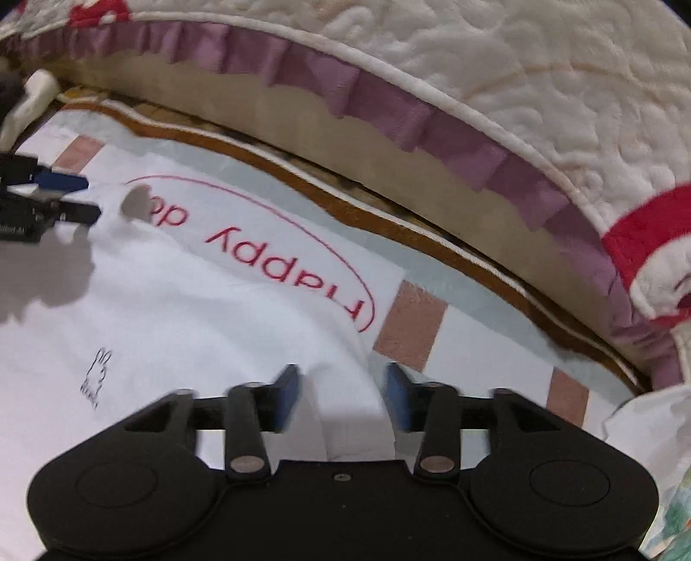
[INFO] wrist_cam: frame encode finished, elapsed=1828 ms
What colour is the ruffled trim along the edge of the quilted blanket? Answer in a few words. A dusty purple
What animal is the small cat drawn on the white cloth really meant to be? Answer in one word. Rabbit
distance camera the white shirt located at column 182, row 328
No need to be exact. 0.18 metres from the camera.
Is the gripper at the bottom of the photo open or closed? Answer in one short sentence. The gripper is open.
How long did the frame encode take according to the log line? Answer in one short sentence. The frame encode took 1828 ms.
